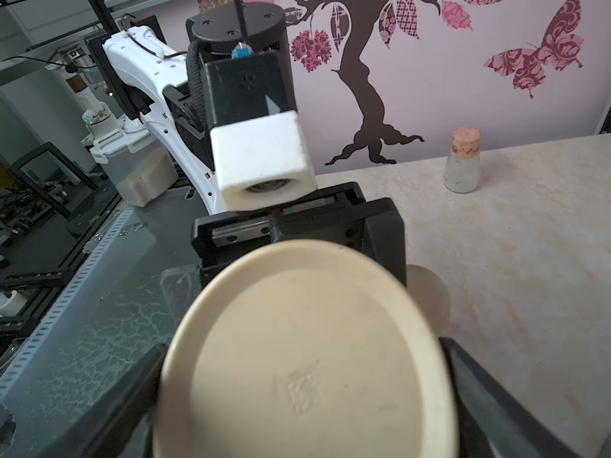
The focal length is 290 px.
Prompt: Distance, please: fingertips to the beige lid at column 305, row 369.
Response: roughly 20 mm

